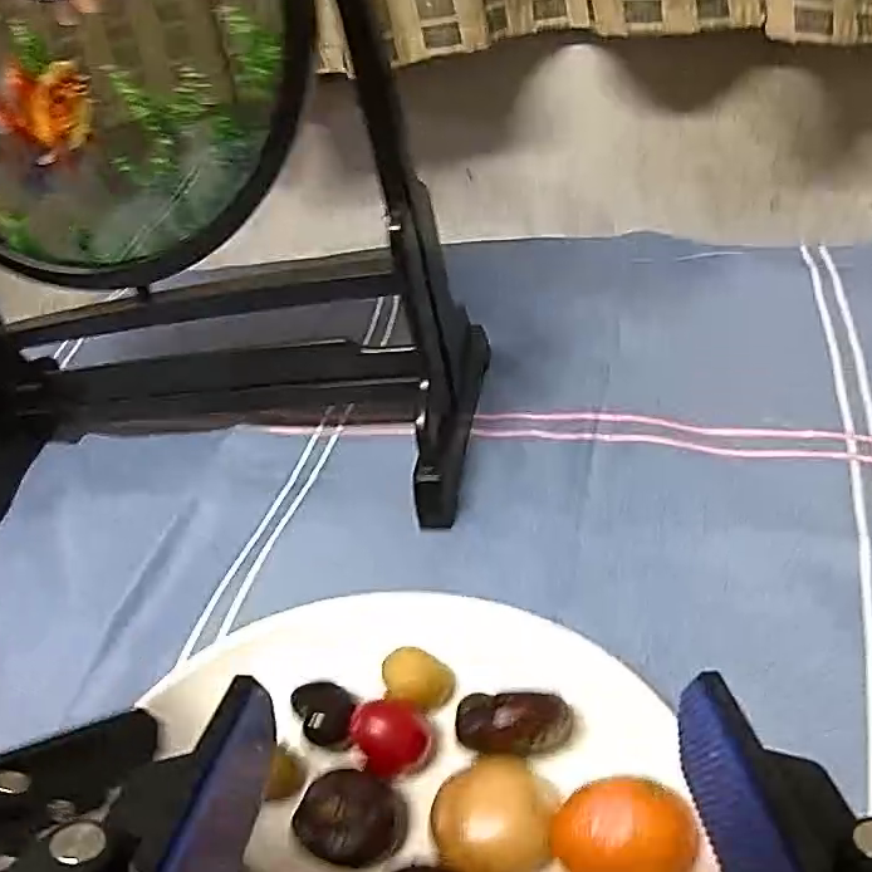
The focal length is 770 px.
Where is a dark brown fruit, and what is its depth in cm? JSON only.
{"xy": [515, 721], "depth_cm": 26.3}
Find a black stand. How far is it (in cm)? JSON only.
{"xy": [442, 426], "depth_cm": 40.5}
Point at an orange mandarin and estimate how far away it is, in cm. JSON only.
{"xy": [625, 834], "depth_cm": 21.9}
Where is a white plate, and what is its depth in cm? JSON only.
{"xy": [618, 677], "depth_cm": 27.6}
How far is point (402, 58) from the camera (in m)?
0.784
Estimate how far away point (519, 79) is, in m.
0.896
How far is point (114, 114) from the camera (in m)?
0.336
